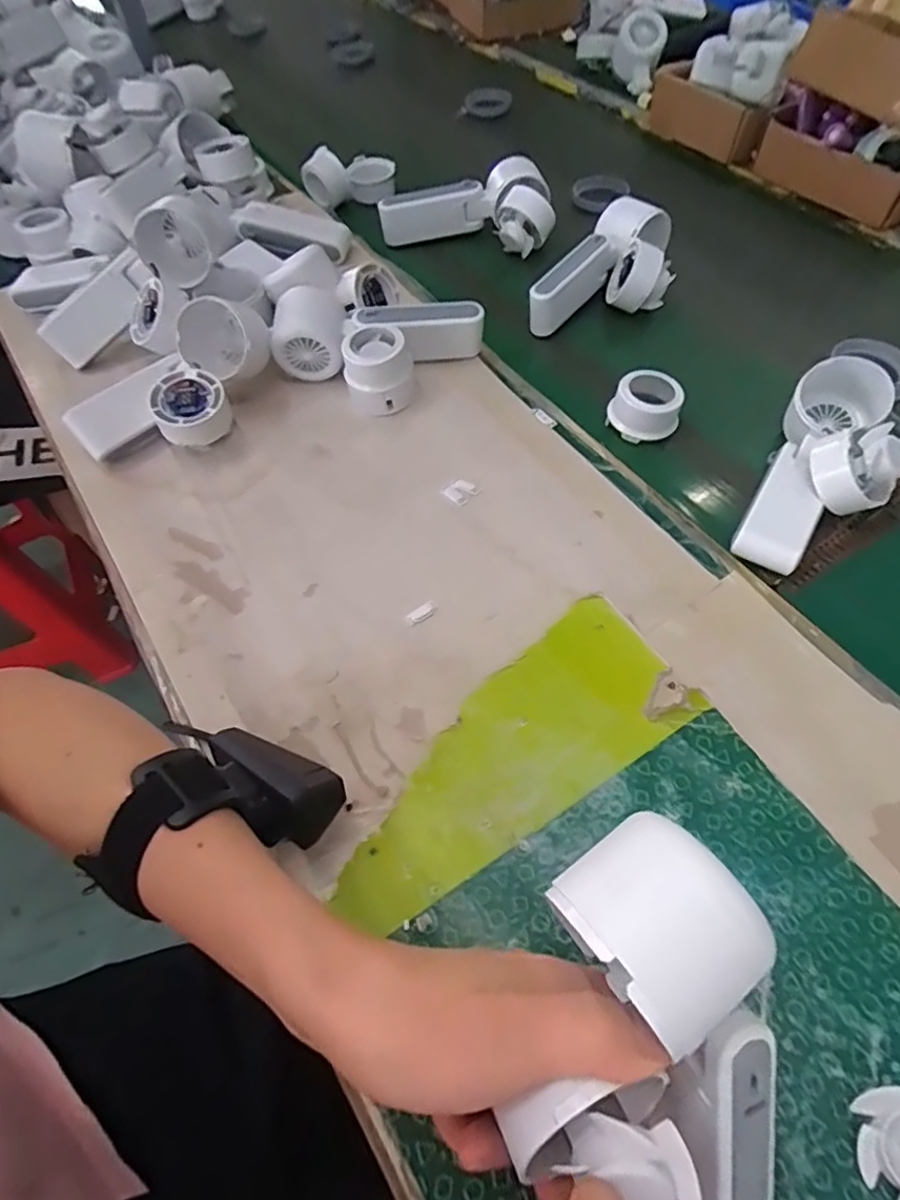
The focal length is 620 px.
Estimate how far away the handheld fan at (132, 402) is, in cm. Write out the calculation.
Endpoints: (77, 440), (196, 367)
Real span ≈ 10.6 cm
Apparent span = √((196 - 77)² + (440 - 367)²) = 140 px
Distance from the camera = focal length × real span / apparent span = 620 × 10.6 / 140 = 46.9 cm
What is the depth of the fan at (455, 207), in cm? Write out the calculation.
Endpoints: (386, 244), (550, 189)
Real span ≈ 17.6 cm
Apparent span = √((550 - 386)² + (244 - 189)²) = 173 px
Distance from the camera = focal length × real span / apparent span = 620 × 17.6 / 173 = 63.1 cm
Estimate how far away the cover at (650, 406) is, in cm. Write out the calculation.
Endpoints: (606, 406), (683, 405)
Real span ≈ 5.9 cm
Apparent span = √((683 - 606)² + (406 - 405)²) = 77 px
Distance from the camera = focal length × real span / apparent span = 620 × 5.9 / 77 = 47.5 cm
